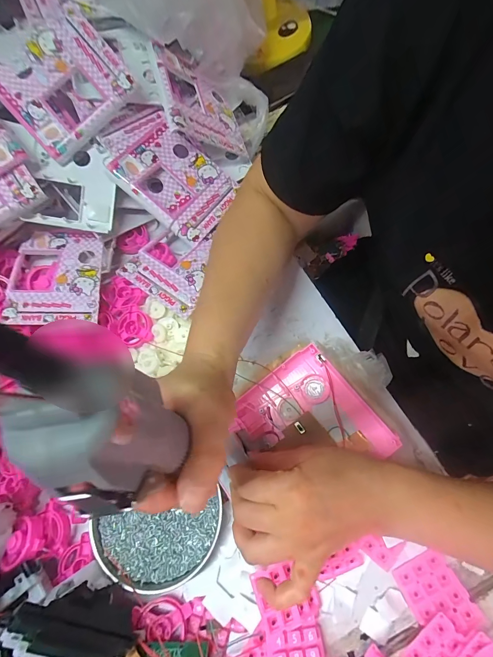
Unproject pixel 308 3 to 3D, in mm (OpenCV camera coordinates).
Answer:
(160, -817, 844)

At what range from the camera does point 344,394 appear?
0.32 meters

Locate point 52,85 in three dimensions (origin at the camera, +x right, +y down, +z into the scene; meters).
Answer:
(-0.233, -0.291, 0.411)

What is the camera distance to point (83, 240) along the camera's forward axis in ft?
1.46

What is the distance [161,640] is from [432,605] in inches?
9.77

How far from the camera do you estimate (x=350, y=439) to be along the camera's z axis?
0.30m

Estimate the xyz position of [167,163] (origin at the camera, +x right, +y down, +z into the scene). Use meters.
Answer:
(-0.105, -0.221, 0.446)

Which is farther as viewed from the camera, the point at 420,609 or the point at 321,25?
the point at 321,25

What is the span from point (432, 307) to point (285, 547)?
222mm

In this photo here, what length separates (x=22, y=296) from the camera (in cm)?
40.7

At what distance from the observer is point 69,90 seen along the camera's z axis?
428 millimetres

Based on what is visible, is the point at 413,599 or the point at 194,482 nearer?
the point at 194,482

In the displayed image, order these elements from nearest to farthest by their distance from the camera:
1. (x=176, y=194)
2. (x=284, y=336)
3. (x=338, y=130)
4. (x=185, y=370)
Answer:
(x=185, y=370) → (x=338, y=130) → (x=284, y=336) → (x=176, y=194)

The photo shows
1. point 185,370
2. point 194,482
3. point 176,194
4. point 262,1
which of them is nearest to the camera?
point 194,482

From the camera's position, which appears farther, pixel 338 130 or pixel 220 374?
pixel 338 130

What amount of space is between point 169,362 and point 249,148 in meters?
0.35

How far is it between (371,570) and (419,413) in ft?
0.66

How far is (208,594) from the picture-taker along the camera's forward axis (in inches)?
11.39

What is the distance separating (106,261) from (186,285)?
0.13 m

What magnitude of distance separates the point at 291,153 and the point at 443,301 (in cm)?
18.3

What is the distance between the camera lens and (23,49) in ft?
1.35

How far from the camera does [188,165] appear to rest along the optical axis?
0.45 meters

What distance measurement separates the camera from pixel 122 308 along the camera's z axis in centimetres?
42.8
